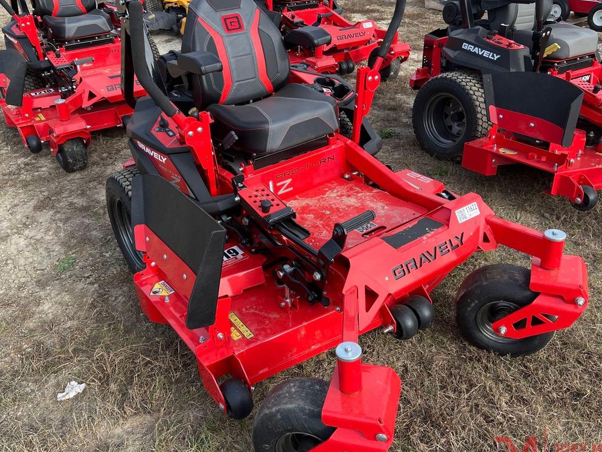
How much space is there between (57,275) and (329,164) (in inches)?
80.1

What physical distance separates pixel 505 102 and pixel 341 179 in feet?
4.85

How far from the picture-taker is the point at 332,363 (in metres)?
2.96

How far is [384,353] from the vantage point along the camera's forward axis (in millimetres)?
3000

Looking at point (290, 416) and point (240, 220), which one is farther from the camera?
point (240, 220)

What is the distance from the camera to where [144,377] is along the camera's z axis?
2.92 m

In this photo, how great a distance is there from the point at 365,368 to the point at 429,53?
445 cm

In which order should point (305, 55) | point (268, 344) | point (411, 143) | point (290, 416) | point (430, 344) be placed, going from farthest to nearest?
1. point (305, 55)
2. point (411, 143)
3. point (430, 344)
4. point (268, 344)
5. point (290, 416)

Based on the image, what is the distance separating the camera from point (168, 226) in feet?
8.35

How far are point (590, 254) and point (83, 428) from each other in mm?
3316

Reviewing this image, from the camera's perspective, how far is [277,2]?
26.2 ft

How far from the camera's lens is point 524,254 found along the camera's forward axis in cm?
373

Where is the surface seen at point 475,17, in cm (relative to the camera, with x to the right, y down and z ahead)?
(172, -205, 537)

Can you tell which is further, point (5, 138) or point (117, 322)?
point (5, 138)

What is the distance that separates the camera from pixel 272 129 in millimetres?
3232

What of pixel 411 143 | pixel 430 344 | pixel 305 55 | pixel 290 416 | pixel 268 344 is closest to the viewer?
pixel 290 416

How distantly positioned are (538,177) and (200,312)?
137 inches

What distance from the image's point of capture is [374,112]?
6.22 m

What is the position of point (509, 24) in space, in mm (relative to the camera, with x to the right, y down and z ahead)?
(1890, -1828, 4961)

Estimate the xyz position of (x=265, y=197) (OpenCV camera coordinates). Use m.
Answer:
(-0.20, -0.16, 3.05)

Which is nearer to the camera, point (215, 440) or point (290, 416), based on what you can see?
point (290, 416)

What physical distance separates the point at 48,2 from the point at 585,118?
5.75 m

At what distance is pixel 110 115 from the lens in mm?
5540
